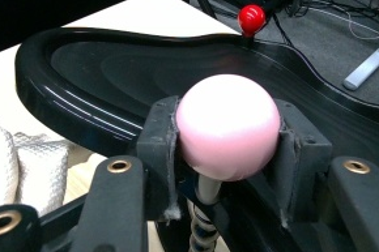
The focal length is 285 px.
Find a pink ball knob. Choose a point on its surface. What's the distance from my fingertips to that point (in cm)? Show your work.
Where the fingertips would meet: at (219, 120), depth ~ 11.2 cm
Pink ball knob: at (226, 124), depth ~ 7.5 cm
Ahead = object depth - fingertip depth = 7.5 - 11.2 = -3.7 cm
Right of the fingertips ~ -0.1 cm
Down from the fingertips ~ -0.1 cm
Distance = sqrt(ahead**2 + right**2 + down**2) = sqrt((-3.7)**2 + (-0.1)**2 + (-0.1)**2) = 3.7 cm
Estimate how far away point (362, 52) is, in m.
1.552
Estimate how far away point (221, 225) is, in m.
0.097
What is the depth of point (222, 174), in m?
0.081
